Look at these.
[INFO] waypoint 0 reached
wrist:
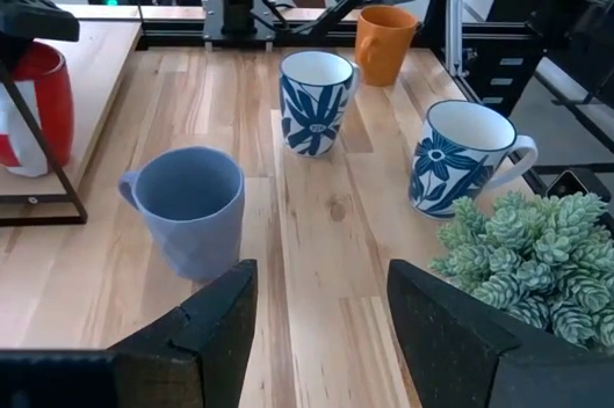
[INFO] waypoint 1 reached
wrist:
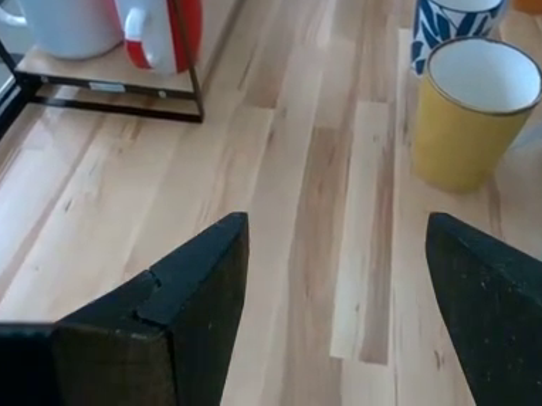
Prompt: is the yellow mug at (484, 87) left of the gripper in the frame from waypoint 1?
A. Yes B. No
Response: B

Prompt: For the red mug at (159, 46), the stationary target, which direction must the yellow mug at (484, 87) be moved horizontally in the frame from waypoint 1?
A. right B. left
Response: B

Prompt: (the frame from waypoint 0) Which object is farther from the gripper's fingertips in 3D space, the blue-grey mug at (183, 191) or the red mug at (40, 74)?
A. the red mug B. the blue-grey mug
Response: A

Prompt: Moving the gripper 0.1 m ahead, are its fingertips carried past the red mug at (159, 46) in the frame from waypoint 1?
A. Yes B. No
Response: B

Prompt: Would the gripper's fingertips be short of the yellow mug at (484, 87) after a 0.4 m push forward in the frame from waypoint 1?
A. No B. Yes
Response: A

